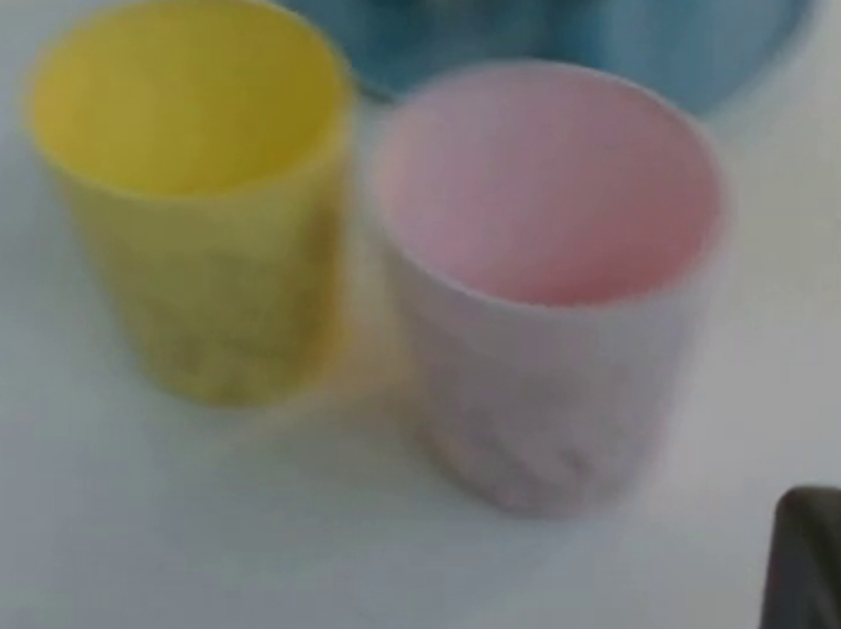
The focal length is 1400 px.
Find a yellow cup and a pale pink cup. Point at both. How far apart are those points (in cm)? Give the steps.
Yellow cup: pixel (185, 112), depth: about 38.6 cm
Pale pink cup: pixel (548, 199), depth: about 35.2 cm
Difference in the image plane: about 9.8 cm
Depth difference = 38.6 - 35.2 = 3.4 cm
Total distance = sqrt(difference in the image plane^2 + depth difference^2) = sqrt(9.8^2 + 3.4^2) = 10.4 cm
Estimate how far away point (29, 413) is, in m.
0.392
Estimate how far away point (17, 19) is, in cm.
51.1
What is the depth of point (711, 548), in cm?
34.6
